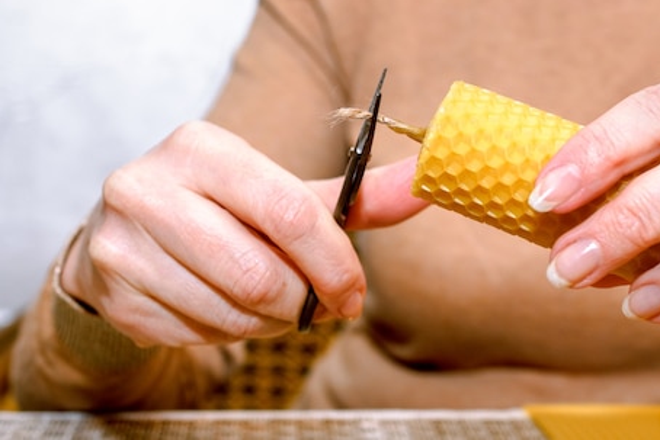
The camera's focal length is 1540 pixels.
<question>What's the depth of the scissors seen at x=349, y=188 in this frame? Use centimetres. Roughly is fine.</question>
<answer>67 cm</answer>
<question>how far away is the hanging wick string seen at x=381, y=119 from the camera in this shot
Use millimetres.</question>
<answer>646 mm</answer>
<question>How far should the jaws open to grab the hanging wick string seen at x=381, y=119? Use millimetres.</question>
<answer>3 mm</answer>
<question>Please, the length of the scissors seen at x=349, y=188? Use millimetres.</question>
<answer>117 mm</answer>
